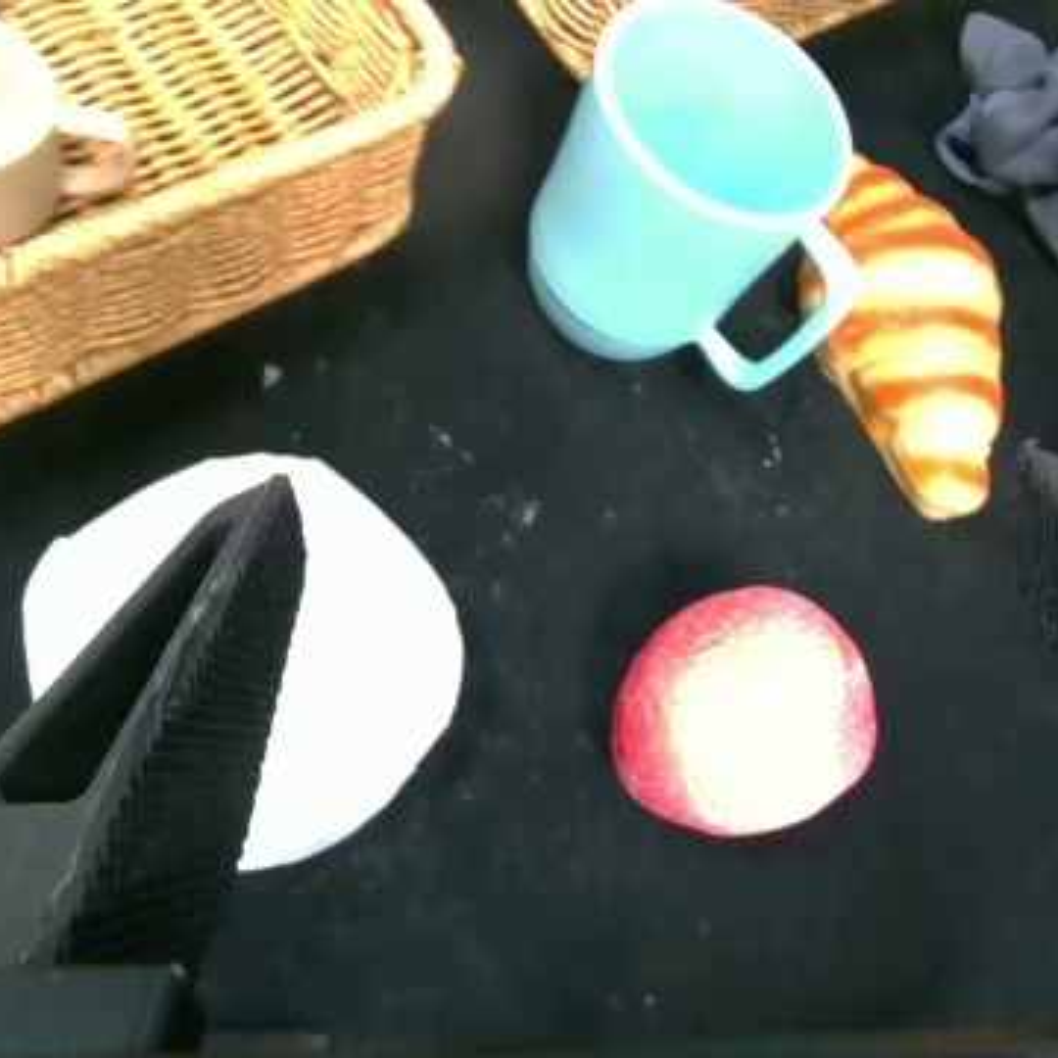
What width must the gripper clear to close on the peach in centimetres? Answer: about 7.2 centimeters
Camera distance of the peach in centimetres? Answer: about 24.1 centimeters
